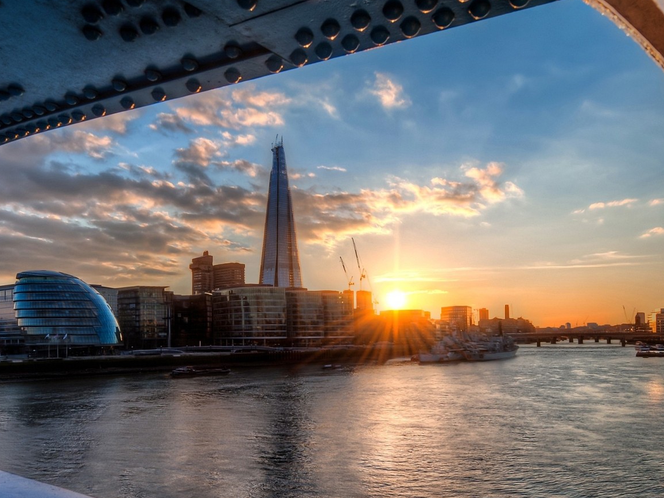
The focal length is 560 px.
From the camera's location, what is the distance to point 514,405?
40289 millimetres

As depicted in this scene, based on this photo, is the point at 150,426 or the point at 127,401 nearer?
the point at 150,426

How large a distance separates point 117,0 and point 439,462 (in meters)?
24.0

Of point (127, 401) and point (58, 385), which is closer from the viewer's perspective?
point (127, 401)

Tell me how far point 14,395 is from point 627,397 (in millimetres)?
46291

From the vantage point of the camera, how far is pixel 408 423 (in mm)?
32374

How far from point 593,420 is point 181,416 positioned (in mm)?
24352

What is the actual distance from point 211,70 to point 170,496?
17.6 meters

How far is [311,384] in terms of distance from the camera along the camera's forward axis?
51.4 metres

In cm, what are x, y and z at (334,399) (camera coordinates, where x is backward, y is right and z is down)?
(-4212, 6, 1139)

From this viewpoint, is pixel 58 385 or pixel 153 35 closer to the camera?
pixel 153 35

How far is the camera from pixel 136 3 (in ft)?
8.75

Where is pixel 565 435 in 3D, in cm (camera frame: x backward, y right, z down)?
(-2963, 1173, 954)

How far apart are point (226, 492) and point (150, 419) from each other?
46.7ft

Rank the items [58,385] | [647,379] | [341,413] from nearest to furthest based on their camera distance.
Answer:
[341,413] → [58,385] → [647,379]

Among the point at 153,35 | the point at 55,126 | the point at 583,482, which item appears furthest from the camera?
the point at 583,482

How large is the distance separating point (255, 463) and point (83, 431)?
10.7 meters

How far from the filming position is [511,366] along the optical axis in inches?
3249

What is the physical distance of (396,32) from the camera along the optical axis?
2.72 m

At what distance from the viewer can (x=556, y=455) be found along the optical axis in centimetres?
2501

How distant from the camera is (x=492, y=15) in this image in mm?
2580

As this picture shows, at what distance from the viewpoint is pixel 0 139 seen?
480cm

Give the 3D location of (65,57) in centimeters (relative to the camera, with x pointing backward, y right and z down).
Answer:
(-332, -165, -118)
